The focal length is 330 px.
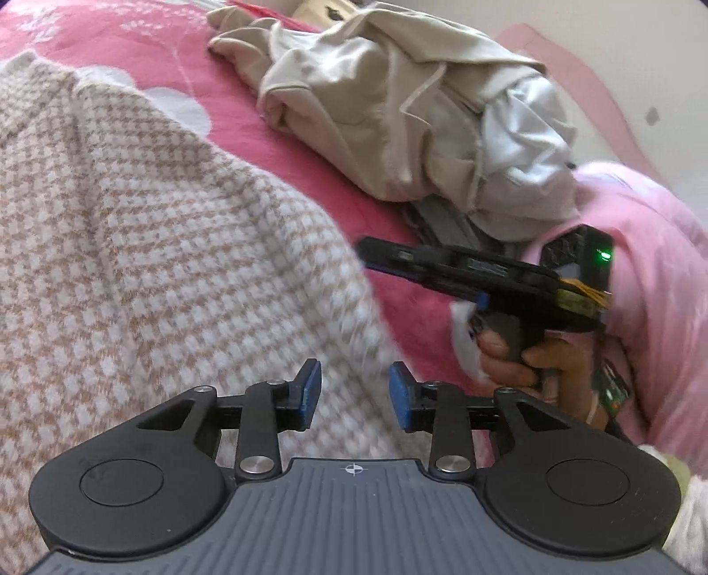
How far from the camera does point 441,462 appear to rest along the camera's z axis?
62mm

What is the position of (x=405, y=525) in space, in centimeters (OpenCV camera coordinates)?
(0.8, 4.1, 4.6)

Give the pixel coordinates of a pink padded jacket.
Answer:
(655,248)

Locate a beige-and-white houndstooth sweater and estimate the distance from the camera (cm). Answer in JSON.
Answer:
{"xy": [155, 266], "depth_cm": 14.5}

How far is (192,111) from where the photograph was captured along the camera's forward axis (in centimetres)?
25.7

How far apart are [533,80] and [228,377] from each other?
481 mm

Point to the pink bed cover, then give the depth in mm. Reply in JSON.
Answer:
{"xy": [275, 146], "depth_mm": 306}

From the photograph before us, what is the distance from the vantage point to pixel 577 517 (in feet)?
0.13

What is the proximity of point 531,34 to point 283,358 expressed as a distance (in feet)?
4.96

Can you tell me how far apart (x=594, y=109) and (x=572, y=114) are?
99 mm

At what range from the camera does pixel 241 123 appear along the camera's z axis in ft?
0.97

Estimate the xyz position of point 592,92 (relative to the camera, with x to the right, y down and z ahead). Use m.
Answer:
(0.872, -0.741, 0.837)

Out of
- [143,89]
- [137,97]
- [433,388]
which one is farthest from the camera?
[143,89]

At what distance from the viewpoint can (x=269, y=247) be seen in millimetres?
201

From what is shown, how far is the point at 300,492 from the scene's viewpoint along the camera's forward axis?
0.06 meters

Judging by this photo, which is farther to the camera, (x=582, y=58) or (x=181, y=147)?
(x=582, y=58)

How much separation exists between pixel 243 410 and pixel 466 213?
0.34 m

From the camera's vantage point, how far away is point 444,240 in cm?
36.3

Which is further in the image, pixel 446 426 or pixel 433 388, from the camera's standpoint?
pixel 433 388

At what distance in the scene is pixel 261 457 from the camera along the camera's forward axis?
6.4 cm
